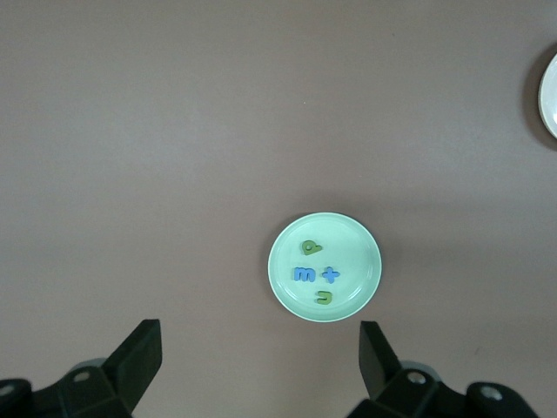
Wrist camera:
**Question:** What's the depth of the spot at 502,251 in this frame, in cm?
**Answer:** It's about 62.0cm away.

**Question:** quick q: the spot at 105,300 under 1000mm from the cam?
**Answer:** yes

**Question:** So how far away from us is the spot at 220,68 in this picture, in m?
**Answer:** Its depth is about 0.576m.

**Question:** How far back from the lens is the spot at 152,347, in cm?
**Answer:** Looks like 14.3cm.

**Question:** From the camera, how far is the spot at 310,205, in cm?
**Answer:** 60.7cm, roughly.

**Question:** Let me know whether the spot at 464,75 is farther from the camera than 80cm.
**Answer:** no

